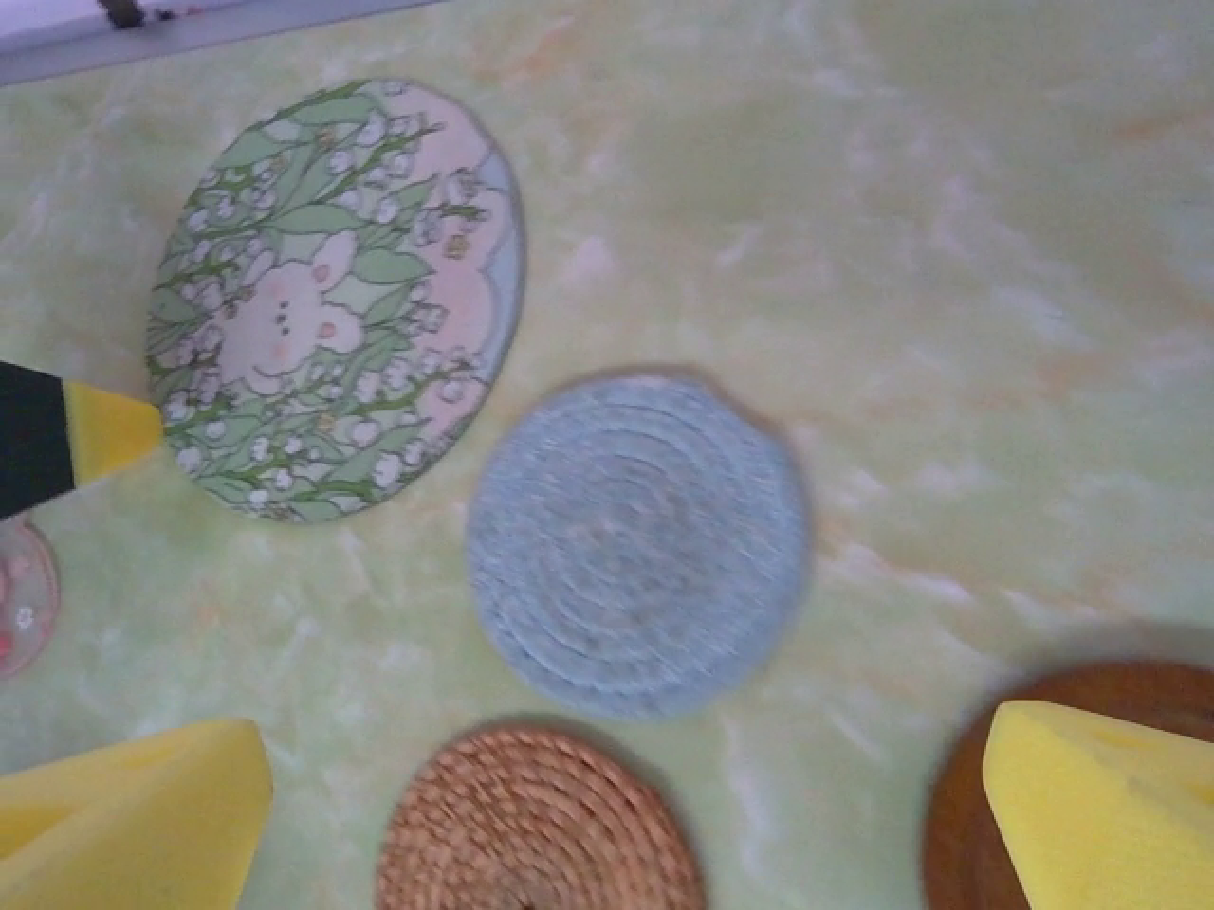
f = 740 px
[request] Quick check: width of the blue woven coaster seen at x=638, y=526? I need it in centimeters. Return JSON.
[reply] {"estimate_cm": 10.8}
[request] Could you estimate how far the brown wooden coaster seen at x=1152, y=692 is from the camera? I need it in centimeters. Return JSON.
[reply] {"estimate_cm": 17.2}
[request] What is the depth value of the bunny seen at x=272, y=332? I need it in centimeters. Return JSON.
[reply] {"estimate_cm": 29.5}
